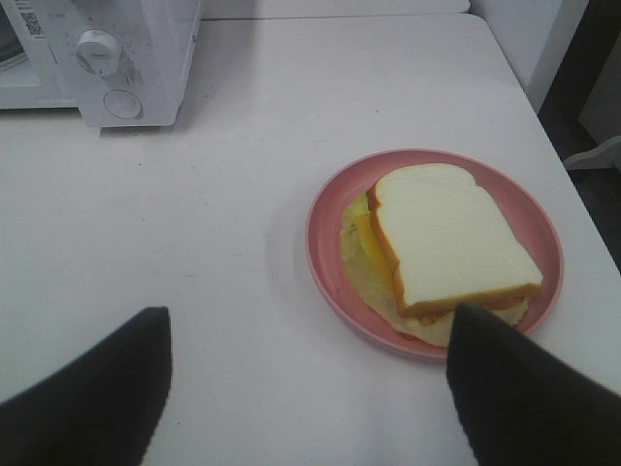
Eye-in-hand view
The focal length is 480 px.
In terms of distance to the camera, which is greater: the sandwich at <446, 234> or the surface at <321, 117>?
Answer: The surface at <321, 117>.
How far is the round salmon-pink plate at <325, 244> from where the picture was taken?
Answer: 16 inches.
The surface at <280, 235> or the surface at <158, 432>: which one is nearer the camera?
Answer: The surface at <158, 432>.
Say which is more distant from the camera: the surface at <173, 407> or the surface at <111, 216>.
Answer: The surface at <111, 216>.
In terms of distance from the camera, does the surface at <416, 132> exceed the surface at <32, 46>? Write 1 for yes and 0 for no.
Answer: 1
